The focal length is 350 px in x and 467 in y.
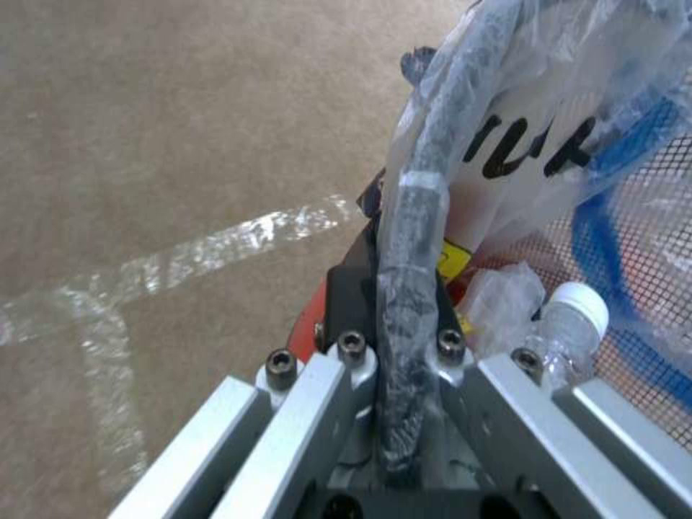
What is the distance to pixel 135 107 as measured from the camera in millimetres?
534

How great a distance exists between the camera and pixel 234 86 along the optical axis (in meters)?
0.611

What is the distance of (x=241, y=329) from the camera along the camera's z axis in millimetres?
451

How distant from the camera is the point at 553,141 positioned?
143 millimetres

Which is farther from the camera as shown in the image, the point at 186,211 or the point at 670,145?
the point at 186,211

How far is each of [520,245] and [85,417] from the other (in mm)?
431

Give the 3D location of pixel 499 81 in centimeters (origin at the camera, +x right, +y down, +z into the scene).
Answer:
(4.7, -4.0, 10.8)

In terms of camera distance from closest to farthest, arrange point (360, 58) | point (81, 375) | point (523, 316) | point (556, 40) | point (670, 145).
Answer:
point (556, 40) → point (670, 145) → point (523, 316) → point (81, 375) → point (360, 58)

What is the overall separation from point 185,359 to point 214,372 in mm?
35

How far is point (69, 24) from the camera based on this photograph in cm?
55.9

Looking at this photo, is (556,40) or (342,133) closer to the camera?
(556,40)

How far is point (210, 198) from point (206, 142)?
8.2 cm

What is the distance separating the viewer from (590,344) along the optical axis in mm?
186

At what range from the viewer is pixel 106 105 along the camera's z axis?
1.710 ft

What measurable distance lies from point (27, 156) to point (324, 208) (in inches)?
15.64

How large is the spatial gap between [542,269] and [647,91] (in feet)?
0.338

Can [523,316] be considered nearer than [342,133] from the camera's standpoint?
Yes

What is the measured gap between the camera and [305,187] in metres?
0.572

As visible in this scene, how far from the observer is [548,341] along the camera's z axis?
0.189 meters

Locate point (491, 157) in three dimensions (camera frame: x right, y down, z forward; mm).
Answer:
(58, -29, 139)

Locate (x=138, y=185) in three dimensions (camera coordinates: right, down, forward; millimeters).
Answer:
(-287, -73, 485)

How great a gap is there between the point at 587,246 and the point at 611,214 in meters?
0.019

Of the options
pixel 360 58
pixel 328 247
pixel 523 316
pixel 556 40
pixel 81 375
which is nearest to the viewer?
pixel 556 40
